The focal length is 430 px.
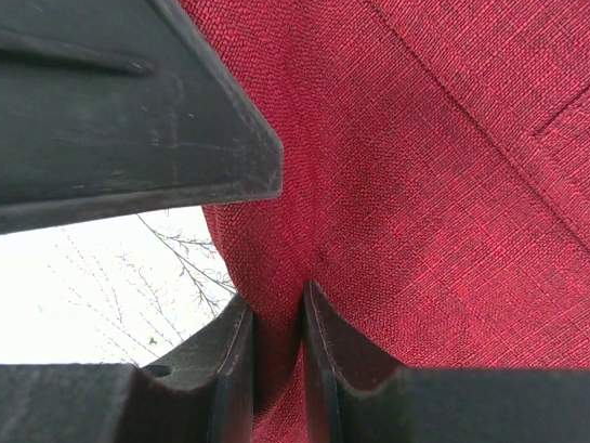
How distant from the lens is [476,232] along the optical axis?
0.137m

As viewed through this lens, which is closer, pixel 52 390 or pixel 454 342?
pixel 52 390

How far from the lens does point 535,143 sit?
0.128 meters

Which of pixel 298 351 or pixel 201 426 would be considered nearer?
pixel 201 426

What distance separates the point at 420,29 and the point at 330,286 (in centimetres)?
8.5

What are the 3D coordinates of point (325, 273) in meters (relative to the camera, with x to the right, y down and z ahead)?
(0.010, 0.018, 0.147)

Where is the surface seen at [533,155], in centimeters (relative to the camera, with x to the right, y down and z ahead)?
(7.1, -2.0, 12.9)

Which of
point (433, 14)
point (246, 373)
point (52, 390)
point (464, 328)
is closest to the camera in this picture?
point (52, 390)

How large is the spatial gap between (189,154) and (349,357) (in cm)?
4.9

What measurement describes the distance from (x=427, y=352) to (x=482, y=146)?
2.81 inches

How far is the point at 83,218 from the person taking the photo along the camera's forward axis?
6.3 centimetres

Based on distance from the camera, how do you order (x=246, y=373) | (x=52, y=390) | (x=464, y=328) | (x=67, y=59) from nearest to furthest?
1. (x=52, y=390)
2. (x=67, y=59)
3. (x=246, y=373)
4. (x=464, y=328)

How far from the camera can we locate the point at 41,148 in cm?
6.1

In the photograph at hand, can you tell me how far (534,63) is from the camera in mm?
124

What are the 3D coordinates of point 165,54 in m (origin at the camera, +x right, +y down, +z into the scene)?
(-0.022, -0.028, 0.072)

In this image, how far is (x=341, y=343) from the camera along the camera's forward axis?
0.294 ft

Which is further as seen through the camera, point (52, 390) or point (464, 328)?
point (464, 328)

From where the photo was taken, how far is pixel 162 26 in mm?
71

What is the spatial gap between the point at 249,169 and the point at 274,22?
0.054 meters

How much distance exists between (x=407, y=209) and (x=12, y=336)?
17.6 centimetres

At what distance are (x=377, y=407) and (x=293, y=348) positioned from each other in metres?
0.097

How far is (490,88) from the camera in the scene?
0.126 meters

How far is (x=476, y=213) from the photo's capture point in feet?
0.445
